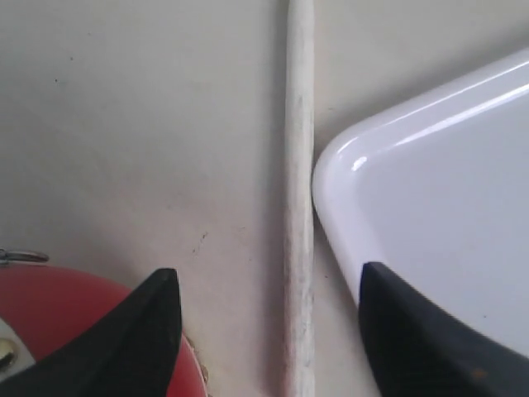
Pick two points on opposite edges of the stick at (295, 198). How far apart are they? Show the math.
Physical size ≈ 1.1 cm
Opposite edges: (286, 198), (311, 198)
Size in pixels = 311 − 286 = 25 px
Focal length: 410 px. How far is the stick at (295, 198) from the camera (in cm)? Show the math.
Distance = focal length × physical size ÷ size in pixels = 410 × 1.1 ÷ 25 = 18.0 cm
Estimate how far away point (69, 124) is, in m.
0.240
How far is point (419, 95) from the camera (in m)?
0.188
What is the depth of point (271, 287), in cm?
19.0
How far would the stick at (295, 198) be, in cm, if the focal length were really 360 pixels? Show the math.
Distance = focal length × physical size ÷ size in pixels = 360 × 1.1 ÷ 25 = 15.8 cm
